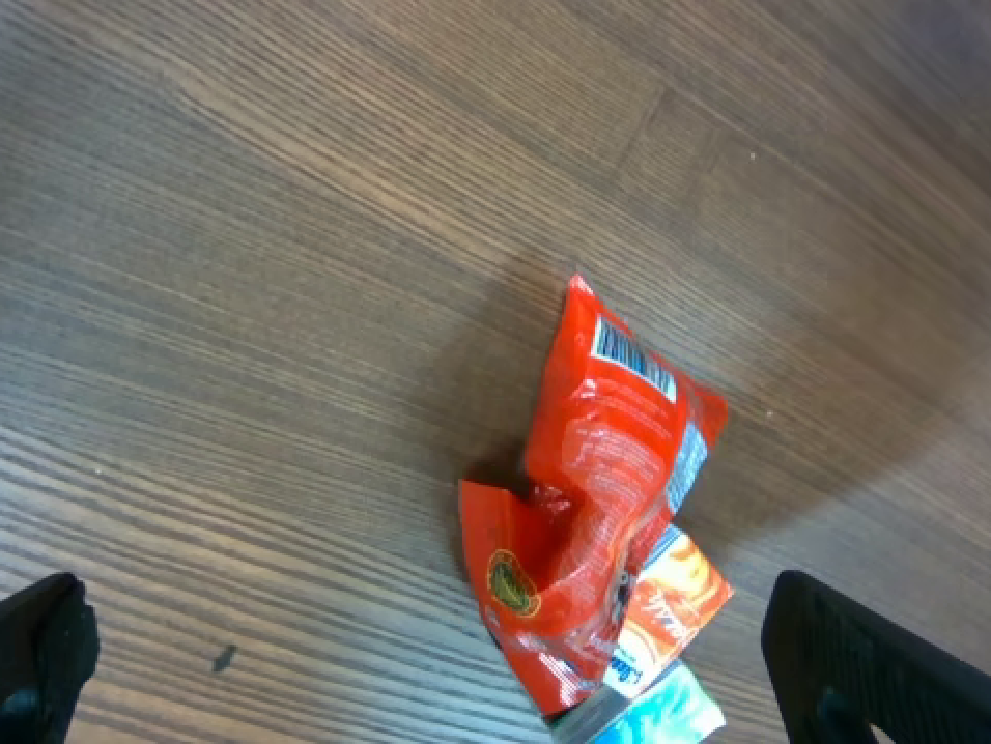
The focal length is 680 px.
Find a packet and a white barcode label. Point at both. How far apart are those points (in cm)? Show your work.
Packet: pixel (560, 537), depth ≈ 24.6 cm
White barcode label: pixel (616, 349), depth ≈ 25.0 cm
Offset in the image plane ≈ 7.2 cm
Depth offset = 25.0 − 24.6 = 0.4 cm
Total distance = √(offset in the image plane² + depth offset²) = √(7.2² + 0.4²) = 7.2 cm
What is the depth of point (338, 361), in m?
0.254
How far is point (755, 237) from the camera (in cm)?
29.7
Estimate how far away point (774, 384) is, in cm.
31.9
